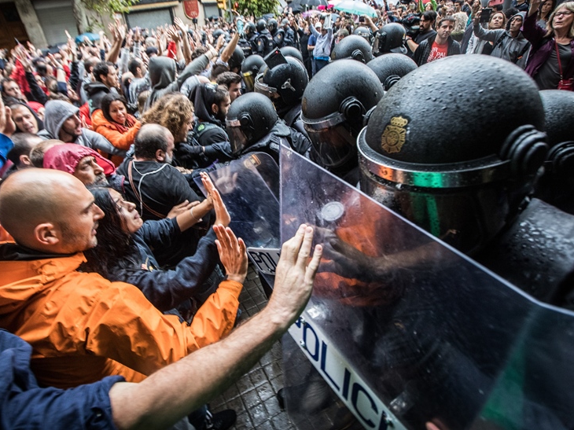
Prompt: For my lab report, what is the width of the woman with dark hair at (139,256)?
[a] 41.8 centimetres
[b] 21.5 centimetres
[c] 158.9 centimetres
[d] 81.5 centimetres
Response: a

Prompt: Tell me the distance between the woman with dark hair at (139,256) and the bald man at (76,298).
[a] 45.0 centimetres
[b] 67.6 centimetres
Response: a

